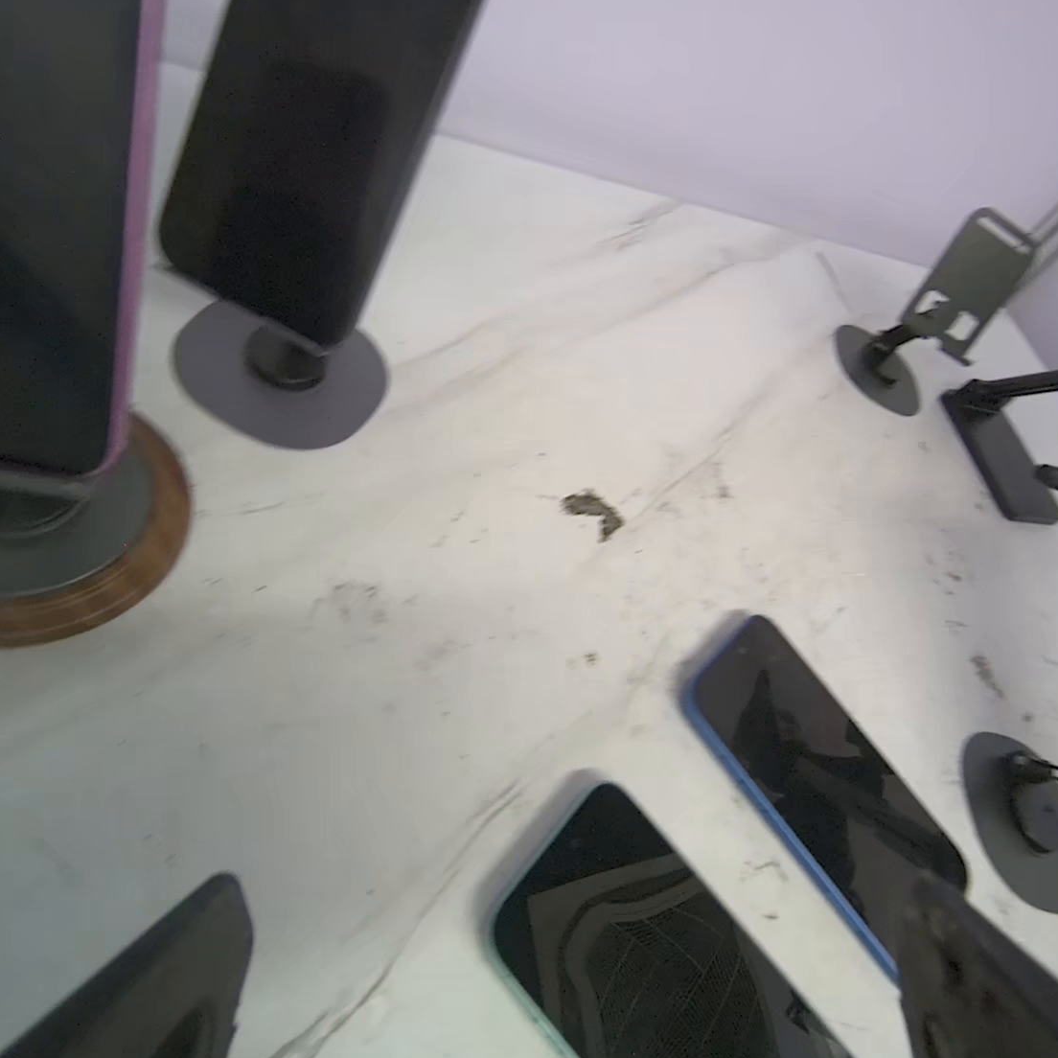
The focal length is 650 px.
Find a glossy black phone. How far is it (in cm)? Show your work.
Location: (331, 65)
Edge pixels: (202, 84), (416, 168)
Size in pixels = sqrt((416 - 202)^2 + (168 - 84)^2) = 230 px
Actual size ≈ 7.3 cm
Distance = focal length * actual size / size in pixels = 650 * 7.3 / 230 = 20.6 cm
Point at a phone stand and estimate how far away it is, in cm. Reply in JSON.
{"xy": [292, 393], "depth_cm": 28.1}
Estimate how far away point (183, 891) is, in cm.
18.6
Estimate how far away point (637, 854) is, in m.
0.23
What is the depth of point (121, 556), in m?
0.21
